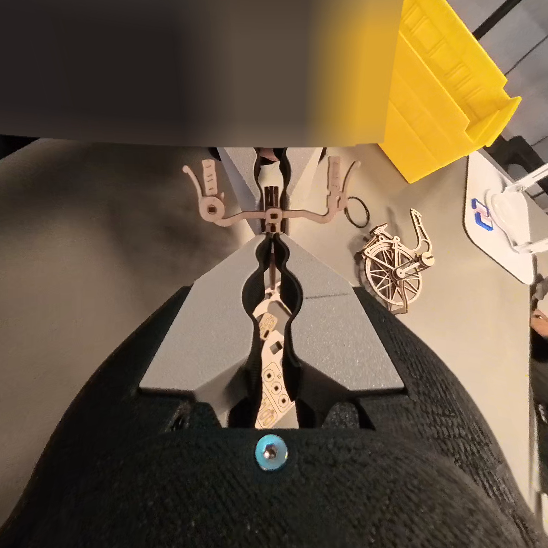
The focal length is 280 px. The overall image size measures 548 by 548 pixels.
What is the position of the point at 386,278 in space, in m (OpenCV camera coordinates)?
(0.121, 0.003, 0.299)

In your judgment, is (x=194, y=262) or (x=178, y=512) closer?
(x=178, y=512)

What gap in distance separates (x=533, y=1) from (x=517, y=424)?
2691 mm

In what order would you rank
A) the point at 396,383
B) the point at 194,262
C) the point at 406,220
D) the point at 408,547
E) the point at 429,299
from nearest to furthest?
the point at 408,547, the point at 396,383, the point at 194,262, the point at 429,299, the point at 406,220

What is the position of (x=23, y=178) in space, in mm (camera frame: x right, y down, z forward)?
(-175, -68, 190)

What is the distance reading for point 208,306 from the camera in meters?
0.089

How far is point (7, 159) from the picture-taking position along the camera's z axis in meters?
0.189

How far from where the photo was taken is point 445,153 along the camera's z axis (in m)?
0.332

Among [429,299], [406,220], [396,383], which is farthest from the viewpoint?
[406,220]

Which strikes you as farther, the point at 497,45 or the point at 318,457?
the point at 497,45

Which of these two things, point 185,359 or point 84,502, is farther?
point 185,359

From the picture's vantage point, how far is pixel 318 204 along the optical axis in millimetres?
305

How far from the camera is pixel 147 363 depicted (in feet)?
0.236

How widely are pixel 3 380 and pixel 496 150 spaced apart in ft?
5.759

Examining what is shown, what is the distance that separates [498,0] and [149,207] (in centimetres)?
280.8

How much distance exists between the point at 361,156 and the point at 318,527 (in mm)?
389

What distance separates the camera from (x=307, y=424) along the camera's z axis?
0.231m

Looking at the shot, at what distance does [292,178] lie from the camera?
0.516ft

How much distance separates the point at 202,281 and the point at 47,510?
0.064 metres

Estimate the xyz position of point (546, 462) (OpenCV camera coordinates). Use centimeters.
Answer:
(35.1, 24.1, 37.2)

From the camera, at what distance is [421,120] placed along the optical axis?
0.326 meters

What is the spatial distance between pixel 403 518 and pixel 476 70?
58.0 cm

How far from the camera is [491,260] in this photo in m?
0.429
